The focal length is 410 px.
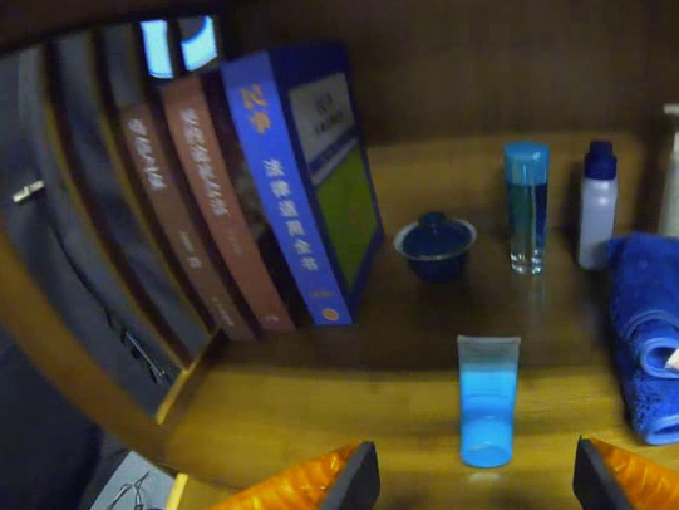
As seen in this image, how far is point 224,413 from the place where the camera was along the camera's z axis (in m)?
0.301

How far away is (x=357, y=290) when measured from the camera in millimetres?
371

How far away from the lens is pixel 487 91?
0.343m

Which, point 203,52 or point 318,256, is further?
point 203,52

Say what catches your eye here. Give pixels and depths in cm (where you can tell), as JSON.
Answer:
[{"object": "translucent blue tube", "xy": [488, 401]}, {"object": "wooden countertop", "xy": [294, 423], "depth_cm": 27.4}, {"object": "small dark blue lidded bowl", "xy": [434, 245], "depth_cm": 34.1}, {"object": "clear blue-capped bottle", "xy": [526, 206]}]

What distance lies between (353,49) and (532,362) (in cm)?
36.0

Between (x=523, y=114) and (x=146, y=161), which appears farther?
(x=523, y=114)

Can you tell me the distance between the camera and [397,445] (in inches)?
9.14

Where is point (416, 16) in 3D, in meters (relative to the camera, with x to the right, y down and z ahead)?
(0.048, -0.257, 0.323)

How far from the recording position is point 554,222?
0.395m

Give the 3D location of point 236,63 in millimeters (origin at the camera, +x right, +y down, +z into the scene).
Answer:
(-75, -135, 228)

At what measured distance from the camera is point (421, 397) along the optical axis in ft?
0.860

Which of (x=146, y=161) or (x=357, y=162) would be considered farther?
(x=357, y=162)

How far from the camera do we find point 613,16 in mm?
256

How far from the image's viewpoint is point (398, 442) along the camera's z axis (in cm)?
23.4

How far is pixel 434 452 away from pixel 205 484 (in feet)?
0.563

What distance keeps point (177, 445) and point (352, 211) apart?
27.4 cm

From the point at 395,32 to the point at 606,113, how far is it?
222mm
